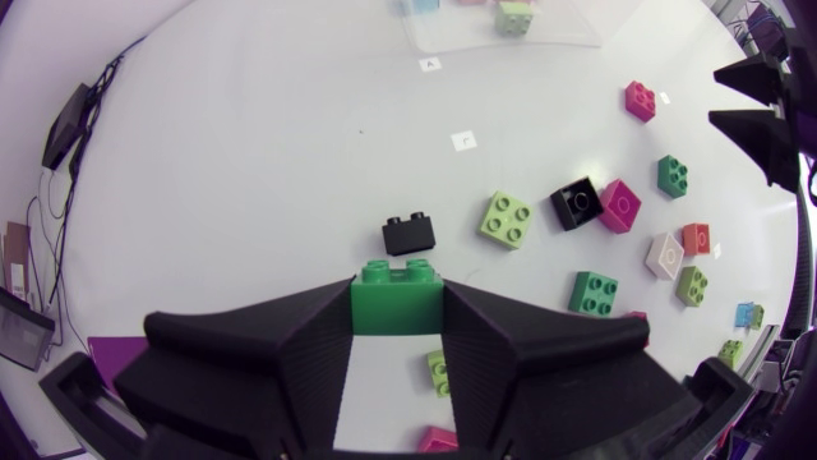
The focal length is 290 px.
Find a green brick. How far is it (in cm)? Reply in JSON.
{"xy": [397, 303], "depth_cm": 9.6}
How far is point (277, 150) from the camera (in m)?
0.24
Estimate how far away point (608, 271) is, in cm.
19.0
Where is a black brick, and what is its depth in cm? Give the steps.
Position in the image: (409, 233)
Edge pixels: (385, 238), (432, 229)
Span in the image = sqrt((432 - 385)**2 + (238 - 229)**2) = 48 px
True span ~ 3.1 cm
Depth = focal length * true span / span in the image = 290 * 3.1 / 48 = 18.7 cm
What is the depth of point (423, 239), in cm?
18.0
